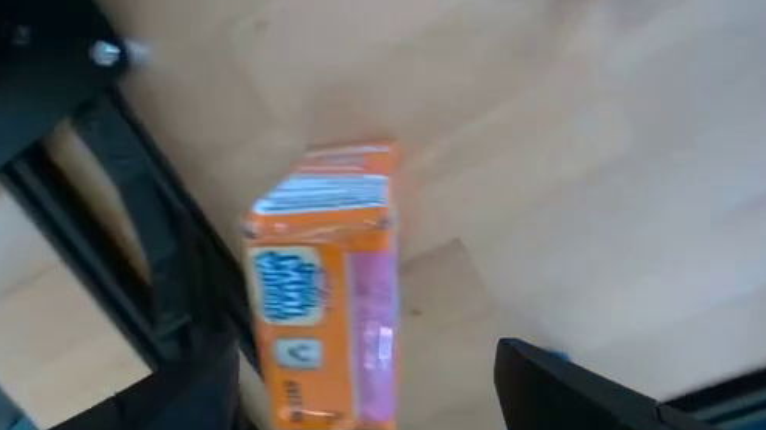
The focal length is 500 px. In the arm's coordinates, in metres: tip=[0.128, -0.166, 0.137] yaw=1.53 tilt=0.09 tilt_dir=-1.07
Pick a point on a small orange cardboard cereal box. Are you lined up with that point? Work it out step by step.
Small orange cardboard cereal box: at (322, 220)
Going straight down, the gripper lands at: (364, 307)
Gap right in the image: about -0.012 m
Gap up in the image: about 0.023 m
Image right, in the arm's axes = (cos(yaw), sin(yaw)) = (cos(1.53), sin(1.53)) = (0.041, 0.999)
Image up, in the arm's axes = (-sin(yaw), cos(yaw)) = (-0.999, 0.041)
Move = gap right * image right + gap up * image up = -0.012 * (0.041, 0.999) + 0.023 * (-0.999, 0.041) = (-0.023, -0.011) m
New position = tip + move = (0.128, -0.166) + (-0.023, -0.011) = (0.105, -0.177) m
Distance to move = sqrt((-0.023)^2 + (-0.011)^2) = 0.025 m
Lined up (within 0.02 m)? 0.025 >= 0.02, so no
